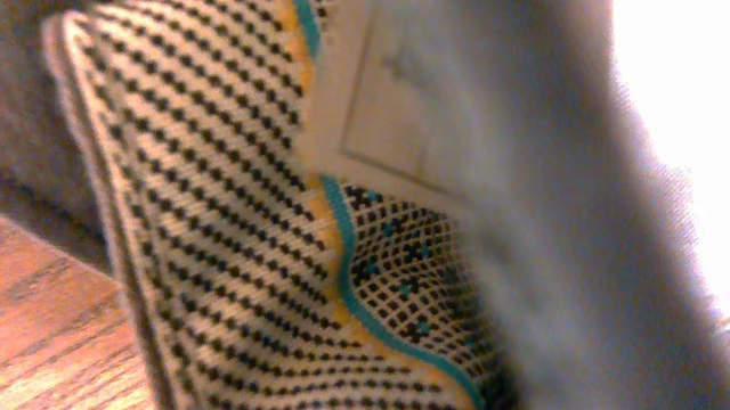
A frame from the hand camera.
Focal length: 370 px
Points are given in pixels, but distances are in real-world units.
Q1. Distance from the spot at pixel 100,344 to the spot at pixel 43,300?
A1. 1.5cm

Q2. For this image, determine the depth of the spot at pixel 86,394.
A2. 8.5cm

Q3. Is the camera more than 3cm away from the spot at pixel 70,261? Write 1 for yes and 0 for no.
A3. 1

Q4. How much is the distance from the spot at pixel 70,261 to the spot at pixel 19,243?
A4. 0.8cm

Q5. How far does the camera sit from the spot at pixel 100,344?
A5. 8.1cm

